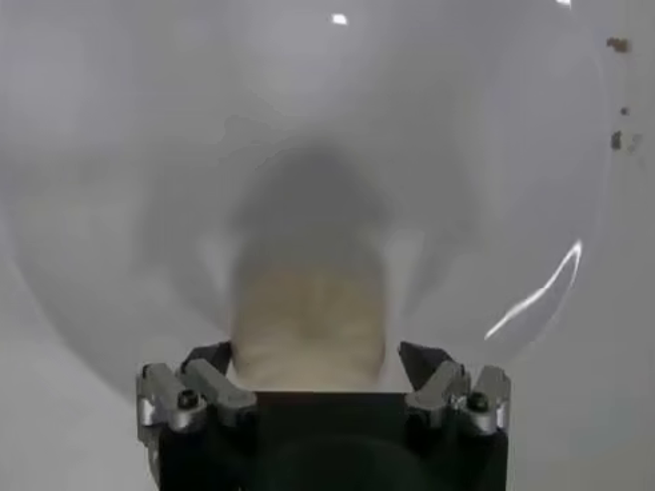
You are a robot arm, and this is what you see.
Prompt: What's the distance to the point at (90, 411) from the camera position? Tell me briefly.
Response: About 23.1 cm from the camera.

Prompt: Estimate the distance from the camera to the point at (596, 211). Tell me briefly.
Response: Approximately 27.4 cm.

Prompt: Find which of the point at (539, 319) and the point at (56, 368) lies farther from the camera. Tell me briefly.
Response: I'd go with the point at (539, 319).

